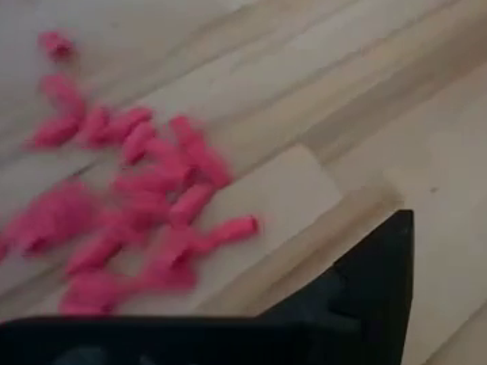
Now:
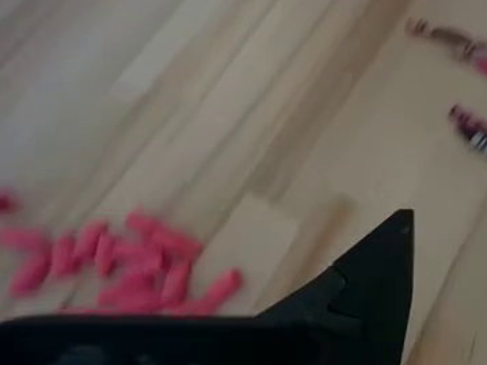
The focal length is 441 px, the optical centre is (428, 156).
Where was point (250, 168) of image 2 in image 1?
[313, 121]
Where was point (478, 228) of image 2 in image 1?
out of view
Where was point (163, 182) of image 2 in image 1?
[223, 97]
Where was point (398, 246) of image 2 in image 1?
on the gripper
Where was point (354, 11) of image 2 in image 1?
[475, 14]
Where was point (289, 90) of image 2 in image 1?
[383, 62]
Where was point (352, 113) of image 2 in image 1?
[435, 110]
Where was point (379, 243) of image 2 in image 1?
on the gripper
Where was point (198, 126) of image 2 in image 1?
[280, 59]
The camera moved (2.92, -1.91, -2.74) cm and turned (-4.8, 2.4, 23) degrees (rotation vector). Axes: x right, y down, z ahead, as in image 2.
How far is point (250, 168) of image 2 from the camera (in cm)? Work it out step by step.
Match in image 1: (313, 121)
Lens distortion: small
With the camera's turn undone = (313, 121) rotated by (4.8, -2.4, -23) degrees = (281, 136)
Shift in y = 136 - 168 = -32 px
Pixels from centre = 136 - 156 = -20 px
Depth = (focal length · move down - pixels from centre · move ahead) / shift = (441 · (-1.91) - (-20) · (-2.74)) / (-32) = (-842.31 - 54.8) / (-32) = -897.11 / (-32) = 28.0 cm
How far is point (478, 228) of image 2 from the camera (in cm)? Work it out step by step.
Match in image 1: out of view, so can't triangulate
Depth ≈ 28.0 cm
